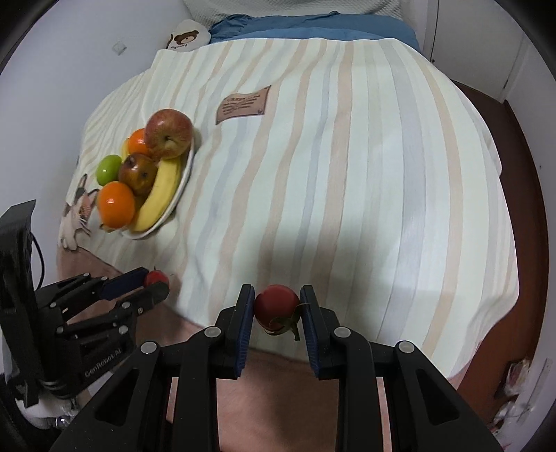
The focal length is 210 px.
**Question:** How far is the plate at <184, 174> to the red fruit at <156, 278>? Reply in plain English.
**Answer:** The 3D distance between the plate at <184, 174> and the red fruit at <156, 278> comes to 13.0 centimeters.

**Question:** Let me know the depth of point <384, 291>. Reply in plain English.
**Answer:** Point <384, 291> sits 13.1 centimeters from the camera.

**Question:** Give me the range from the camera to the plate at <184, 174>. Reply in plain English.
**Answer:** The estimated depth of the plate at <184, 174> from the camera is 23.4 centimeters.

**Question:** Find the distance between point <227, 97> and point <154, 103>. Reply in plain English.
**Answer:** The Euclidean distance from point <227, 97> to point <154, 103> measures 18.8 centimeters.

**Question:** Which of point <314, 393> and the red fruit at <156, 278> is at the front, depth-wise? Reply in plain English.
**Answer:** Between point <314, 393> and the red fruit at <156, 278>, the one closer to the camera is point <314, 393>.

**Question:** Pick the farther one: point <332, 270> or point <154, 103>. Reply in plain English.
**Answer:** Of the two, point <332, 270> and point <154, 103>, the farther is point <154, 103>.

